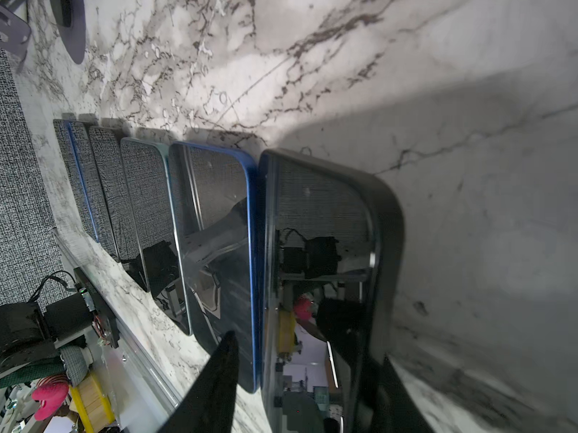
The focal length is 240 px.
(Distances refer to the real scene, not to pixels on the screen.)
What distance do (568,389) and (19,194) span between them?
86.6 centimetres

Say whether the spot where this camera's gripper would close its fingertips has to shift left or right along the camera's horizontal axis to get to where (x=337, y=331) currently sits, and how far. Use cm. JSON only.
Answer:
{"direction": "right", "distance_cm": 2.1}

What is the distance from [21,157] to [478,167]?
830mm

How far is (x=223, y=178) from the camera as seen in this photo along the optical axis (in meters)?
0.116

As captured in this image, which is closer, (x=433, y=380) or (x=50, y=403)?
(x=433, y=380)

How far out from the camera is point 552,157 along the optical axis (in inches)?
2.25

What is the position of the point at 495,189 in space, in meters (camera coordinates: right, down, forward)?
(0.054, -0.007, 0.065)

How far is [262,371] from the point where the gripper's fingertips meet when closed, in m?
0.037

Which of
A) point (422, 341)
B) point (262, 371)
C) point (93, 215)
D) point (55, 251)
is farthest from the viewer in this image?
point (55, 251)

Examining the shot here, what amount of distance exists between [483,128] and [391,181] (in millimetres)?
26

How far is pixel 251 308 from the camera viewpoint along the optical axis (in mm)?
132

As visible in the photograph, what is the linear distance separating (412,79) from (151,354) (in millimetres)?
381

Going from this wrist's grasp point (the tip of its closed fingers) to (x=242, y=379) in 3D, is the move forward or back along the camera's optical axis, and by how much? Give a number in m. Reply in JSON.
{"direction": "back", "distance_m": 0.022}

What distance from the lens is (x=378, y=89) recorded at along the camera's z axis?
2.94 inches

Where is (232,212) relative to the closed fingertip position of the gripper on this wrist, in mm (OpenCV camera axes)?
(-24, -49, 23)

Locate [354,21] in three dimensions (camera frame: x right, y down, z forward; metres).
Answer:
(0.020, -0.056, 0.073)

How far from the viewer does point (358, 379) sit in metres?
0.071

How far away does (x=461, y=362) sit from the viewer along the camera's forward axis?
0.269ft

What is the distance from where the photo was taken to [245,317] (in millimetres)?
138

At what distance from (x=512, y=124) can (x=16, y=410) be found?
1122 mm

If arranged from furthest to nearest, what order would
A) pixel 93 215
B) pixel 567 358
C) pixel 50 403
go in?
pixel 50 403 → pixel 93 215 → pixel 567 358

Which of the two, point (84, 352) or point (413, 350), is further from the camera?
point (84, 352)

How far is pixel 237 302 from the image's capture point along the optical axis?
14.0 centimetres

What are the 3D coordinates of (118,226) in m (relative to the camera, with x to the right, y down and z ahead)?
(-0.172, 0.009, 0.238)

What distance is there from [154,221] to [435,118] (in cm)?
18.4

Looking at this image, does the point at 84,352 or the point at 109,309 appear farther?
the point at 84,352

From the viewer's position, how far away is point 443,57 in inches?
2.50
